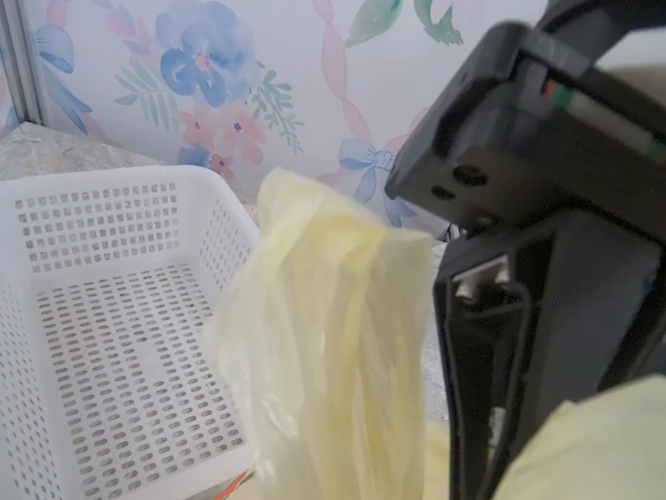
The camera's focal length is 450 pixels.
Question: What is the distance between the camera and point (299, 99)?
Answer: 687 millimeters

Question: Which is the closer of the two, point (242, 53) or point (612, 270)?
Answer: point (612, 270)

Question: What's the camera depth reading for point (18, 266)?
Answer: 453 millimeters

